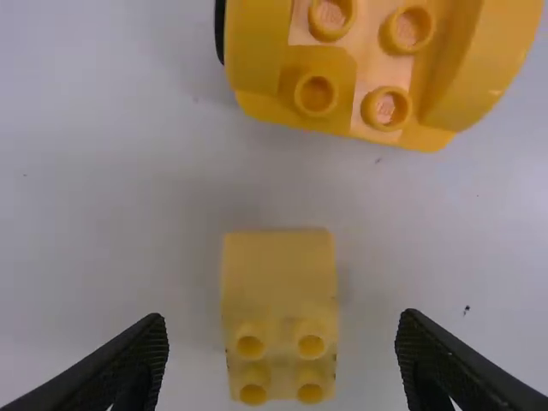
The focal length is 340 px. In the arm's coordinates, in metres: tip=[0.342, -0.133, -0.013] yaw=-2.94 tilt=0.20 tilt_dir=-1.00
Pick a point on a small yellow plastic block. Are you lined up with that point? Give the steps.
Small yellow plastic block: pixel (278, 282)
Spot straight below the gripper: (283, 330)
Error right in the picture: about 0.000 m
Error up in the picture: about 0.018 m
Picture right, in the arm's axes = (cos(yaw), sin(yaw)) = (cos(-2.94), sin(-2.94)) = (-0.980, -0.200)
Picture up, in the arm's axes = (-sin(yaw), cos(yaw)) = (0.200, -0.980)
Move = error right * picture right + error up * picture up = 0.000 * (-0.980, -0.200) + 0.018 * (0.200, -0.980) = (0.004, -0.018) m
Goal = tip + move = (0.342, -0.133) + (0.004, -0.018) = (0.346, -0.151) m
Length of the move = sqrt(0.004^2 + (-0.018)^2) = 0.018 m
Lined up (within 0.02 m)? 0.018 < 0.02, so yes
